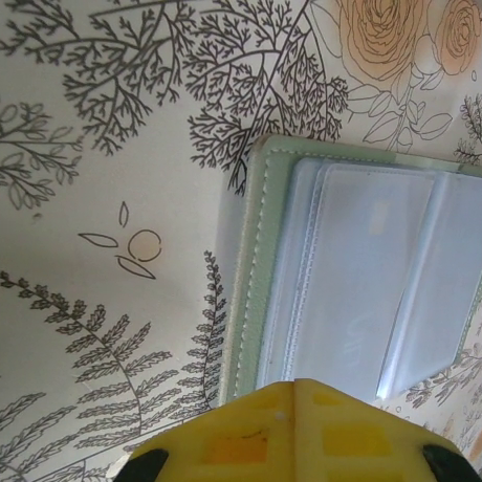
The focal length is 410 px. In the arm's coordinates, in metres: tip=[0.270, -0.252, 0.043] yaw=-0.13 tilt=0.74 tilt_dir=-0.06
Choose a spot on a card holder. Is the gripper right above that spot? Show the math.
Card holder: pixel (247, 263)
Where the gripper would land: (241, 360)
Offset right in the picture ≈ 0.006 m
Offset up in the picture ≈ 0.026 m
Picture right, in the arm's axes = (cos(yaw), sin(yaw)) = (cos(-0.13), sin(-0.13)) = (0.992, -0.130)
Picture up, in the arm's axes = (-sin(yaw), cos(yaw)) = (0.130, 0.992)
Move = offset right × picture right + offset up × picture up = 0.006 × (0.992, -0.130) + 0.026 × (0.130, 0.992) = (0.009, 0.025) m
Target = tip + move = (0.270, -0.252) + (0.009, 0.025) = (0.279, -0.227) m
Length of the move = √(0.009² + 0.025²) = 0.027 m
Lined up (within 0.02 m)? 0.027 ≥ 0.02, so no
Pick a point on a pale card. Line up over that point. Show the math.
Pale card: pixel (363, 284)
Where the gripper would land: (241, 360)
Offset right in the picture ≈ 0.045 m
Offset up in the picture ≈ 0.008 m
Picture right, in the arm's axes = (cos(yaw), sin(yaw)) = (cos(-0.13), sin(-0.13)) = (0.992, -0.130)
Picture up, in the arm's axes = (-sin(yaw), cos(yaw)) = (0.130, 0.992)
Move = offset right × picture right + offset up × picture up = 0.045 × (0.992, -0.130) + 0.008 × (0.130, 0.992) = (0.046, 0.002) m
Target = tip + move = (0.270, -0.252) + (0.046, 0.002) = (0.316, -0.250) m
Length of the move = √(0.046² + 0.002²) = 0.046 m
Already lined up (within 0.02 m)? 0.046 ≥ 0.02, so no
